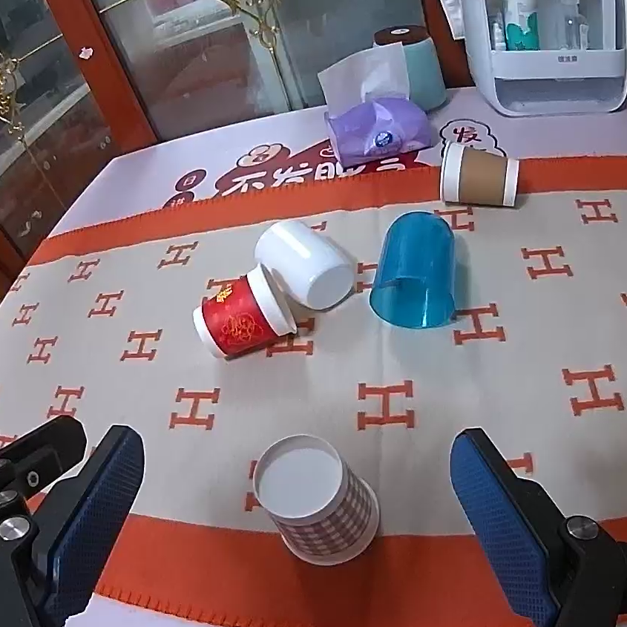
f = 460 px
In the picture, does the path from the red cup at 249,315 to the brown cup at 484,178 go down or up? up
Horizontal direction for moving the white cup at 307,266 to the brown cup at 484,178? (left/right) right
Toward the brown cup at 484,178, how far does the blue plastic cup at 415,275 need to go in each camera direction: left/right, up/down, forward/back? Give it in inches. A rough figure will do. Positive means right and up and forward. (4, 5, 4)
